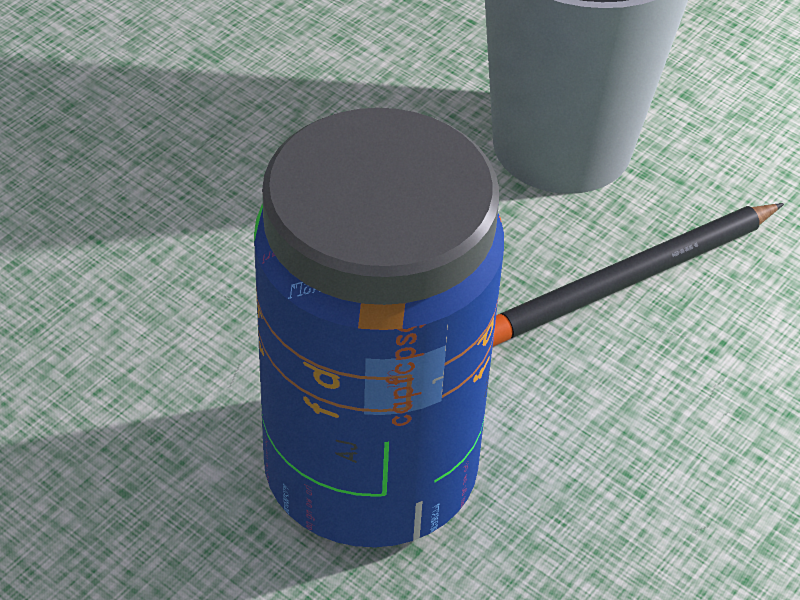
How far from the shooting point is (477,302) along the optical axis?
46.7 centimetres

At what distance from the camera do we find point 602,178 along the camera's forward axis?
0.65m

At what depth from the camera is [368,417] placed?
485mm

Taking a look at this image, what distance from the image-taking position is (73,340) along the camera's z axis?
59.4cm

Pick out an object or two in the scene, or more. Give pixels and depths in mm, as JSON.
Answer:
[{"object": "jar", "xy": [376, 322], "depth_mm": 456}]

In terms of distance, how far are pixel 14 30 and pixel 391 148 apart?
283 millimetres

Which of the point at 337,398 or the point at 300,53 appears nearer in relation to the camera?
the point at 337,398

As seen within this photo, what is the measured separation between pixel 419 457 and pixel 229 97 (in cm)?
22.7

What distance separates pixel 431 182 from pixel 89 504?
0.17m

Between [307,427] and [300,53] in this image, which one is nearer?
[307,427]

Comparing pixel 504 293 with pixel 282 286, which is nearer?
pixel 282 286

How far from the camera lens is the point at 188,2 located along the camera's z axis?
0.72 metres

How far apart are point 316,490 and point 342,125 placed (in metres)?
0.11

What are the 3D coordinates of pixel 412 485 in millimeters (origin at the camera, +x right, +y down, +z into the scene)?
(4, 56, 514)

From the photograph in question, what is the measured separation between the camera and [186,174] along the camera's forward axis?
0.65 meters

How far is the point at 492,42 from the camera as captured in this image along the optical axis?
614 mm

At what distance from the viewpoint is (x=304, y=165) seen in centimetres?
46.8

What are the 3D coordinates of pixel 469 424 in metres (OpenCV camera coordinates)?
(0.021, 0.037, 0.512)
